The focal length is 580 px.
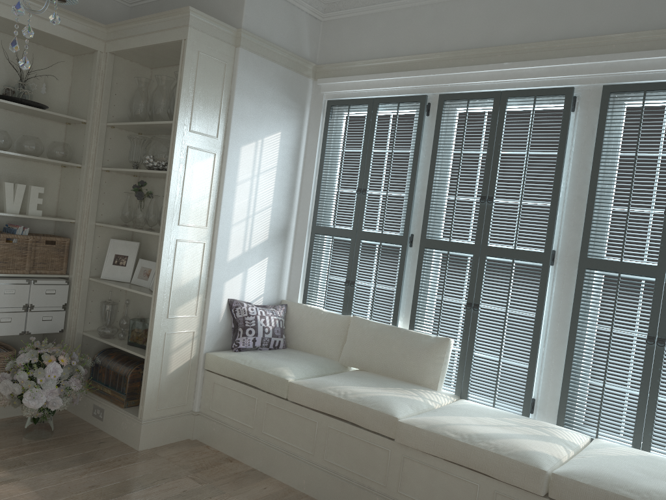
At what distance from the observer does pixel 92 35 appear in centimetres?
411

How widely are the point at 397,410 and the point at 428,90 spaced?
2.13 metres

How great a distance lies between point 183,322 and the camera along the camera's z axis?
3.85 meters

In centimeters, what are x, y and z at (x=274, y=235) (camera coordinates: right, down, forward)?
(-44, -11, 439)

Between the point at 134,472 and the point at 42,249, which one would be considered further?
the point at 42,249

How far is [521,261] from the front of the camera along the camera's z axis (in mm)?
3539

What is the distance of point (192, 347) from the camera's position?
3933 millimetres

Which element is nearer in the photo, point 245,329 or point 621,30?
point 621,30

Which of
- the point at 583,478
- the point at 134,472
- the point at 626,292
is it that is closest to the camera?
the point at 583,478

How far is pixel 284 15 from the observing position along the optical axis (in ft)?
13.8

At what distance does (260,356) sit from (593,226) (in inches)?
87.9

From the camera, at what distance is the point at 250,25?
3959 millimetres

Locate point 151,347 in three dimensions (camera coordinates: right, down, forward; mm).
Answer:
(-1154, 620, 3676)

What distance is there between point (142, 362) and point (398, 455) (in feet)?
6.27

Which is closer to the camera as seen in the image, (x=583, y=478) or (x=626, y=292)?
(x=583, y=478)

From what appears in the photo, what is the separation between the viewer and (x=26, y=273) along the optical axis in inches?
158

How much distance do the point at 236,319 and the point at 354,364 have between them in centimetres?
89

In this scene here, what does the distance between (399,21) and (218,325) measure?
2494 mm

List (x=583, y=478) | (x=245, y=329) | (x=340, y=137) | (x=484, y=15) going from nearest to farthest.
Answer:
(x=583, y=478) → (x=484, y=15) → (x=245, y=329) → (x=340, y=137)

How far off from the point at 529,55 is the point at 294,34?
174cm

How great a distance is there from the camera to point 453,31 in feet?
12.5

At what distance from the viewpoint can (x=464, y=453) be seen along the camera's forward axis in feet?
9.09

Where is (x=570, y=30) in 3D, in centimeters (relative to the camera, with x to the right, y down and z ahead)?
(138, -128, 336)
